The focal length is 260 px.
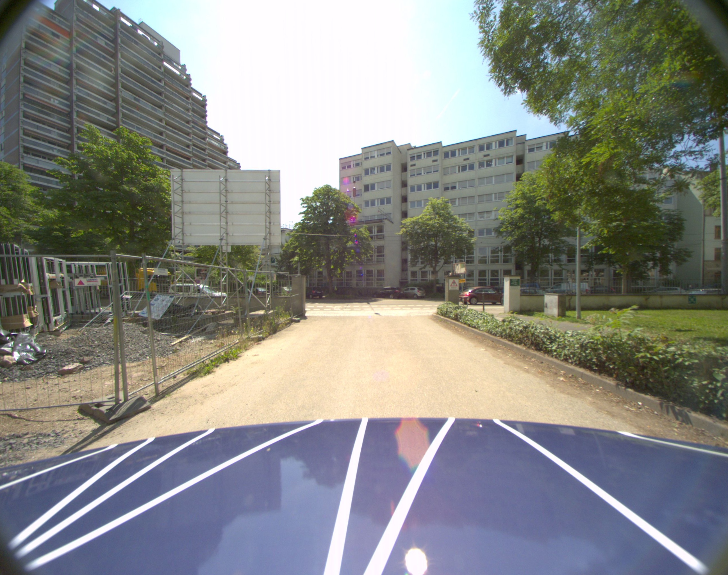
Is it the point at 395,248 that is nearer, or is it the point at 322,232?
the point at 322,232

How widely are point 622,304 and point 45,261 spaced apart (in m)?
23.1

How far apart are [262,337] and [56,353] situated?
409cm

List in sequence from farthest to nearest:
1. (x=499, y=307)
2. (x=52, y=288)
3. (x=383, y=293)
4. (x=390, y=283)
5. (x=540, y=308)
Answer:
(x=390, y=283) → (x=383, y=293) → (x=499, y=307) → (x=540, y=308) → (x=52, y=288)

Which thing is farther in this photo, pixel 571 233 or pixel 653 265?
pixel 653 265

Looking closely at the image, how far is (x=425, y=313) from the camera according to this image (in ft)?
51.1

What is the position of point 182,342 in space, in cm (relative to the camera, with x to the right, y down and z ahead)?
(-526, 151, 734)

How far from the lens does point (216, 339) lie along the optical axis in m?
8.24

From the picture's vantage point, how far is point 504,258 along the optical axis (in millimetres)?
44370

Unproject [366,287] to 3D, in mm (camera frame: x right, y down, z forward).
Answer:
(84, -379, 39910)

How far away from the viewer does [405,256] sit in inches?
1824

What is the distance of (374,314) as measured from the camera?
1495 cm

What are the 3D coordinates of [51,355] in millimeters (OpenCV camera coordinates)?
(-5990, 1245, 4875)

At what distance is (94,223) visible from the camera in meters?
14.9

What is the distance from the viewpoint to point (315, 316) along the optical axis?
44.2 feet

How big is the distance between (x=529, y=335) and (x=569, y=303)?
9781mm

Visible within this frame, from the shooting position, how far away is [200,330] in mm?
9172

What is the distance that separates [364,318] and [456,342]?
6.04m

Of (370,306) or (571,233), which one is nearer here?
(571,233)

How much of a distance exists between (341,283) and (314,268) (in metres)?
5.77

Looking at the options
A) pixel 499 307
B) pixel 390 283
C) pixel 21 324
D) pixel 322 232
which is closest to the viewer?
pixel 21 324

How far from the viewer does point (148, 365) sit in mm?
3578

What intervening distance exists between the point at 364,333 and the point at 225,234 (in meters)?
8.19
